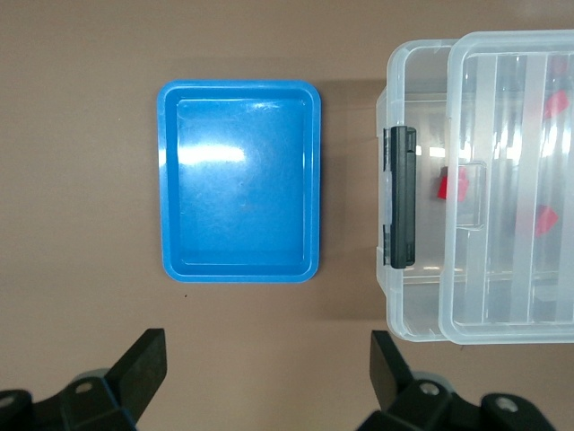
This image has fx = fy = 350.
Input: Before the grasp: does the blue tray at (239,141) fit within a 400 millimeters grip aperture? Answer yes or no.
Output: Yes.
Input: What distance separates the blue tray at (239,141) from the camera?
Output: About 593 millimeters.
